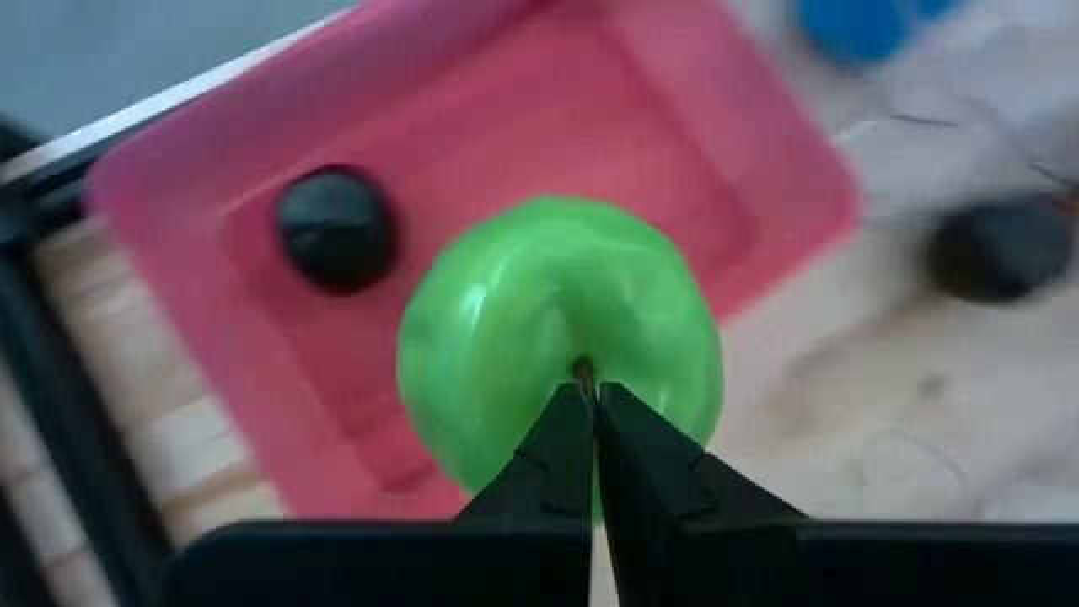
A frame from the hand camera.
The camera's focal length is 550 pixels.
Query: To reach the green apple starting at the dark fruit near (334,218), which would be the wrong way to move in the image, left or right?
Result: left
Query: In this photo, which way should my eyes move to go from the green apple to the dark fruit near (334,218), left or right?
Result: left
Query: If a depth image from this camera shows near things brighter, would the green apple appear darker than the dark fruit near (334,218)?
Result: no
